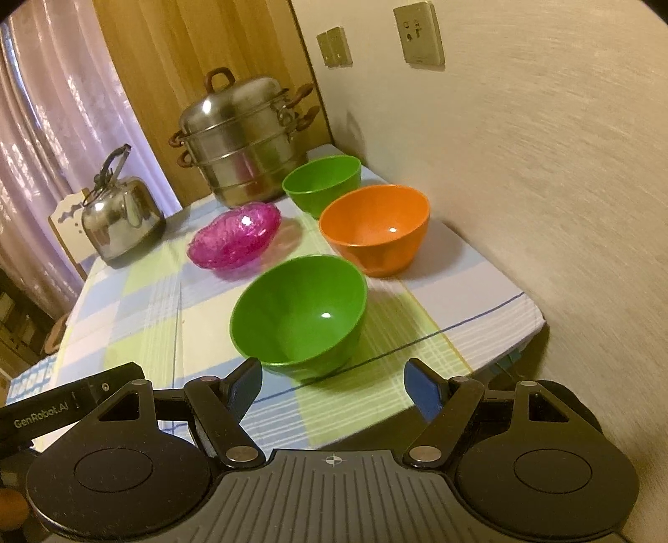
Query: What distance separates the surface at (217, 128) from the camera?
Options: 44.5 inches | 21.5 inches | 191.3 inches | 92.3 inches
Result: 21.5 inches
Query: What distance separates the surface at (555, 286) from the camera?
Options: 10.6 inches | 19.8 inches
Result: 10.6 inches
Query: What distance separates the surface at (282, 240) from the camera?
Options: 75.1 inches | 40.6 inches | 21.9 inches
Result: 21.9 inches
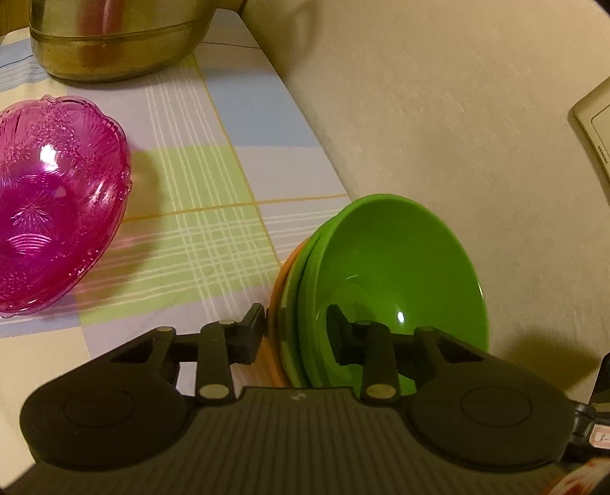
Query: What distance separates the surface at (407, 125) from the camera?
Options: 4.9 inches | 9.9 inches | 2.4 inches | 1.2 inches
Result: 9.9 inches
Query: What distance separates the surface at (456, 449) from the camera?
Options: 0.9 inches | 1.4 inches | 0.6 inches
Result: 1.4 inches
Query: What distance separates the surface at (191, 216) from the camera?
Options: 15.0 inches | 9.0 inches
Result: 9.0 inches
